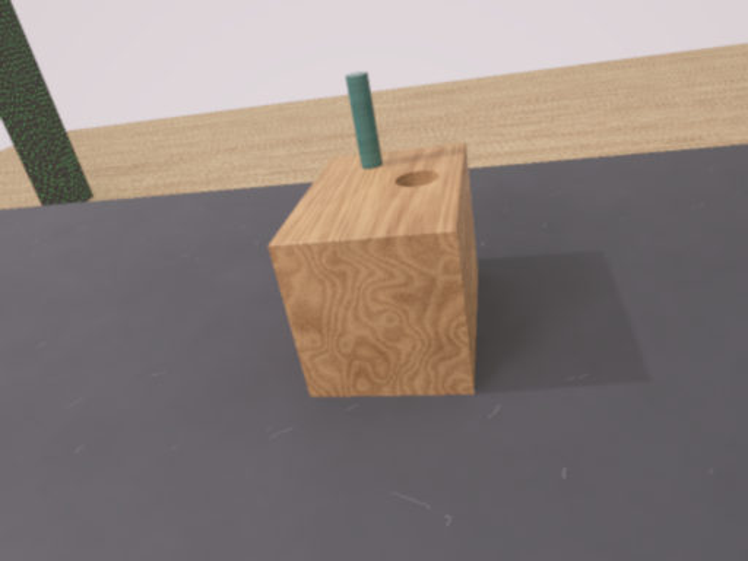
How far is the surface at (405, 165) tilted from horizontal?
1 degree
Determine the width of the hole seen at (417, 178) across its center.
19 mm
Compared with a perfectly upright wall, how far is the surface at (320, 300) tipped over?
0 degrees
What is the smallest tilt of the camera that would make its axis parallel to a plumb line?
62 degrees
